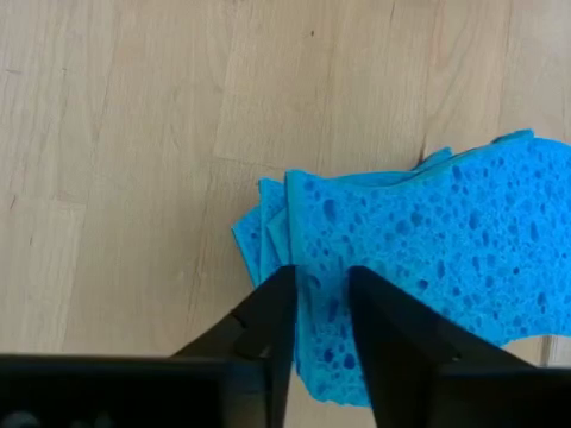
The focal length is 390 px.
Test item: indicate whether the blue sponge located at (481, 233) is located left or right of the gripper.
I'm going with right.
